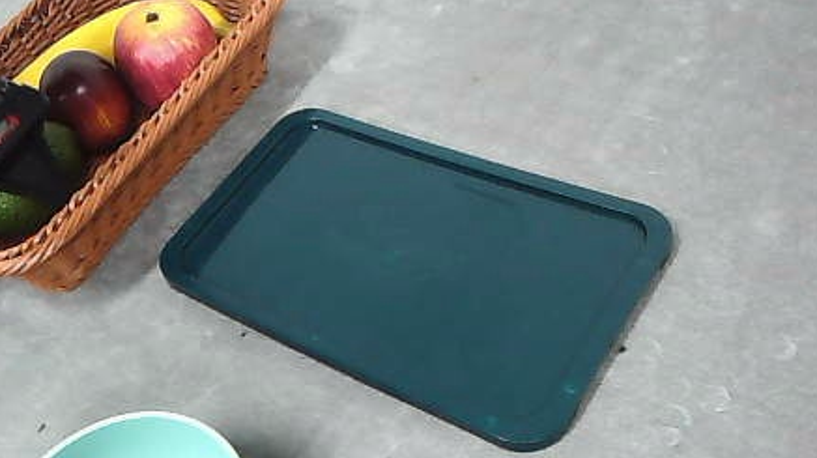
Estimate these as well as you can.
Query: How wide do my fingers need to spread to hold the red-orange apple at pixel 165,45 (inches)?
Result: 2.6 in.
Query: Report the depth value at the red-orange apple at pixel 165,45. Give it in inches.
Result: 21.1 in.
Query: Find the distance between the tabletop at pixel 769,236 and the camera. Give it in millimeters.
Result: 441 mm.
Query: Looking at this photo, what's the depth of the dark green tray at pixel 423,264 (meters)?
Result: 0.475 m.
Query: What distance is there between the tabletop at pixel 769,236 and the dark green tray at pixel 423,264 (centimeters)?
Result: 18.0 cm.
